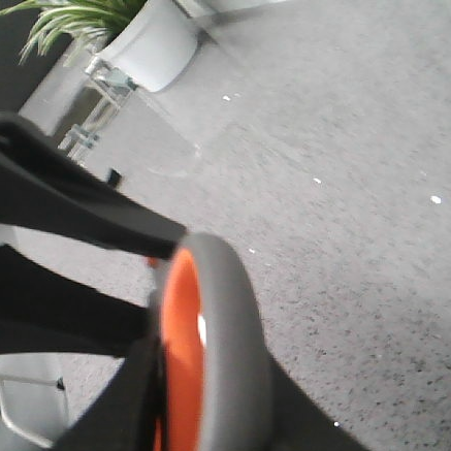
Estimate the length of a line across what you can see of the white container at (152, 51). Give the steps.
True size ≈ 12.2 cm
Opposite edges: (130, 23), (180, 70)
Apparent size = √((180 − 130)² + (70 − 23)²) = 69 px
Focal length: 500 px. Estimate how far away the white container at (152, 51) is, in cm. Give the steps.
Distance = focal length × true size ÷ apparent size = 500 × 12.2 ÷ 69 = 88.4 cm
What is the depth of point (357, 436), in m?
0.316
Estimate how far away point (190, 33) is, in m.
0.963
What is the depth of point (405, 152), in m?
0.426
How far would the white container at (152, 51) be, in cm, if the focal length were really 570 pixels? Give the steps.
Distance = focal length × true size ÷ apparent size = 570 × 12.2 ÷ 69 = 100.8 cm
